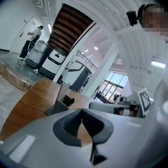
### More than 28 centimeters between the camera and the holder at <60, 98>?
No.

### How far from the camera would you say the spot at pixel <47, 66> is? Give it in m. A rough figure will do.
1.38 meters.

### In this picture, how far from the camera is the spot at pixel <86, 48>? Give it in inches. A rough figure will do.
228 inches.

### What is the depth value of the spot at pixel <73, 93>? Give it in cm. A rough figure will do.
60 centimeters.

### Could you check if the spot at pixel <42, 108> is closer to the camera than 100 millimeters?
No.

